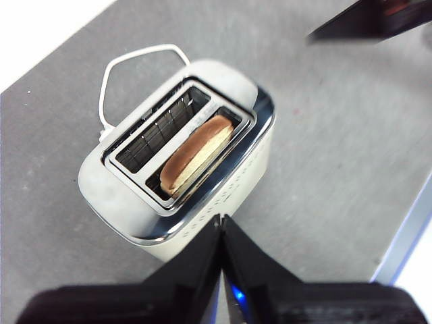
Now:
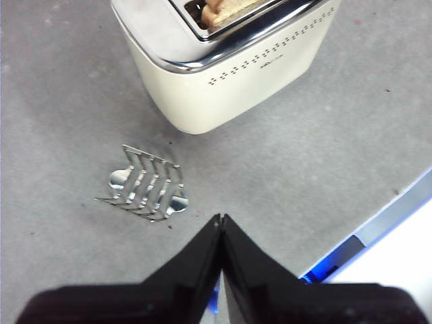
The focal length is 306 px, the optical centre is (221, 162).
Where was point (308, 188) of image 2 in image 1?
hidden
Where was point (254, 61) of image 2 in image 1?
[216, 203]
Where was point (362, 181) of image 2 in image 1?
[345, 259]
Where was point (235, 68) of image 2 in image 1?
[202, 216]
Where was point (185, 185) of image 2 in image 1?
hidden
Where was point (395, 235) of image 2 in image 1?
hidden
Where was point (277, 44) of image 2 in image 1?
[231, 184]
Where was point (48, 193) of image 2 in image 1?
out of view
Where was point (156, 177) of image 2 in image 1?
hidden
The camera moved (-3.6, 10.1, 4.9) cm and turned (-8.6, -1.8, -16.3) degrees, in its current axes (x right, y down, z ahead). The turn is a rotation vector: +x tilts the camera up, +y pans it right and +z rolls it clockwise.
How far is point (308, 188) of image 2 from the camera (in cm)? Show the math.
Same point in image 1: hidden, so can't triangulate
Depth by eye ≈ 43.6 cm
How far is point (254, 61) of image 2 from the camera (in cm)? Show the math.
Same point in image 1: (216, 203)
Lens distortion: small
Without the rotation = (216, 203) rotated by (8.6, 1.8, 16.3) degrees = (221, 156)
Parallax in y = 156 - 61 = 95 px
Pixels from centre = 156 - 162 = -6 px
Depth = (focal length · move down - pixels from centre · move ahead) / parallax = (306 · 10.1 - (-6) · 4.9) / 95 = (3090.6 - (-29.4)) / 95 = 3120 / 95 = 32.8 cm
